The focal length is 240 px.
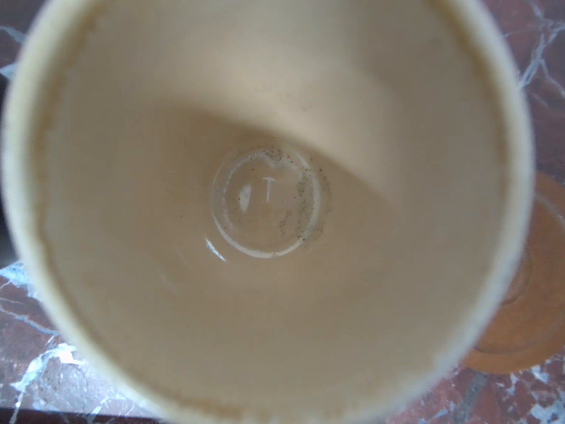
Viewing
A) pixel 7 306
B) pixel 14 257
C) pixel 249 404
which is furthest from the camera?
pixel 7 306

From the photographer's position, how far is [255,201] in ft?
0.419

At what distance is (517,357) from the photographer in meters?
0.151

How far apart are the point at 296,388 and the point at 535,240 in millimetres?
177

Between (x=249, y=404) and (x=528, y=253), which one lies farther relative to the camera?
(x=528, y=253)

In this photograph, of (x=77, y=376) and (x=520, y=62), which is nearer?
(x=77, y=376)

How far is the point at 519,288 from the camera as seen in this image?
151 mm

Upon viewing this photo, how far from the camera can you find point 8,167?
0.114ft

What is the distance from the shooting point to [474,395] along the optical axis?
159mm

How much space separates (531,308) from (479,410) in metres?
0.066

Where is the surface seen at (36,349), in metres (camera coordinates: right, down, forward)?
(-0.135, 0.071, 0.116)

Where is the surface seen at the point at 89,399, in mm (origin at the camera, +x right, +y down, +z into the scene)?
(-108, 98, 121)

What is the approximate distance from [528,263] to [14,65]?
30.2 cm

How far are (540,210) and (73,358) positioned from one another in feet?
0.897

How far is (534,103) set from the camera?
0.537 feet

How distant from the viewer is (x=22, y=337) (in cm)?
11.5

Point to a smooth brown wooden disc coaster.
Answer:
(551, 278)

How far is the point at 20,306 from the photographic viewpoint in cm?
11.5
